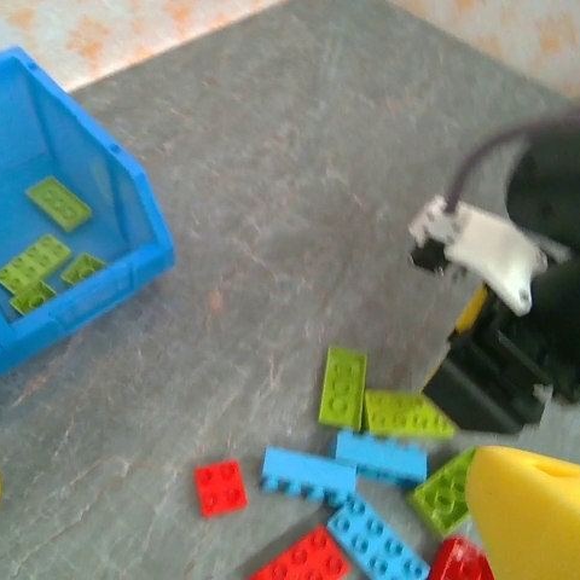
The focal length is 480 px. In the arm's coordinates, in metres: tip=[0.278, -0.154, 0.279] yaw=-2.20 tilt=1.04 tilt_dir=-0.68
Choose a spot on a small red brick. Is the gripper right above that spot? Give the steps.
Small red brick: at (221, 487)
Spot straight below the gripper: (204, 563)
Offset right in the image: about 0.011 m
Offset up in the image: about 0.045 m
Image right, in the arm's axes = (cos(yaw), sin(yaw)) = (cos(-2.20), sin(-2.20)) = (-0.589, -0.808)
Image up, in the arm's axes = (-sin(yaw), cos(yaw)) = (0.808, -0.589)
Move = offset right * image right + offset up * image up = 0.011 * (-0.589, -0.808) + 0.045 * (0.808, -0.589) = (0.030, -0.035) m
Target = tip + move = (0.278, -0.154) + (0.030, -0.035) = (0.308, -0.189) m
Length of the move = sqrt(0.030^2 + (-0.035)^2) = 0.046 m
Lined up (within 0.02 m)? 0.046 >= 0.02, so no
